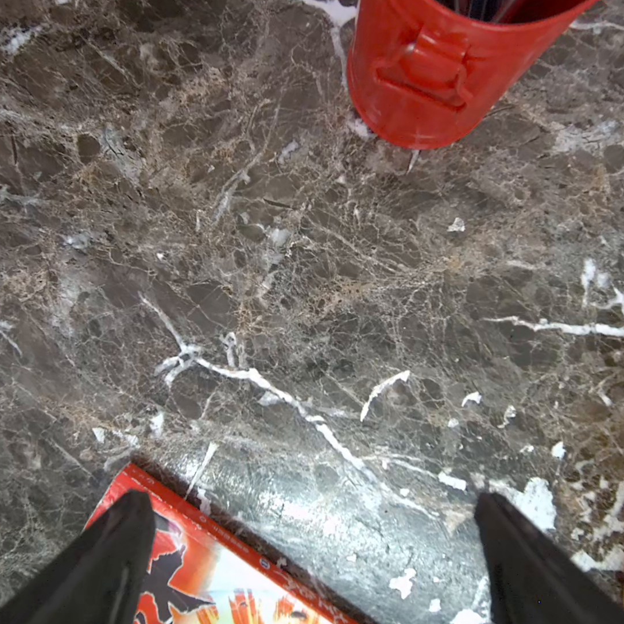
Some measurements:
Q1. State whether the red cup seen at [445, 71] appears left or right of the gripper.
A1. Right

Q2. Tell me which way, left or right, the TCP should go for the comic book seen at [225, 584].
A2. Left

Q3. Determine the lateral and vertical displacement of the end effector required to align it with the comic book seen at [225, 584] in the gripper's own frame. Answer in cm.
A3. Left 5.3 cm; down 16.4 cm

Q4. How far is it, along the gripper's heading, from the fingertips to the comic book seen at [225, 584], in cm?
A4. 7.2 cm

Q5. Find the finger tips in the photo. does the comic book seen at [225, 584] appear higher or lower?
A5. Lower

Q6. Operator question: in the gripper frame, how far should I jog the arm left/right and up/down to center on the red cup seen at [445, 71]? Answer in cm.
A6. Right 5.0 cm; up 9.3 cm

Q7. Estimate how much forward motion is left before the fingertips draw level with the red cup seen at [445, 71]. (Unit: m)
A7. 0.103 m

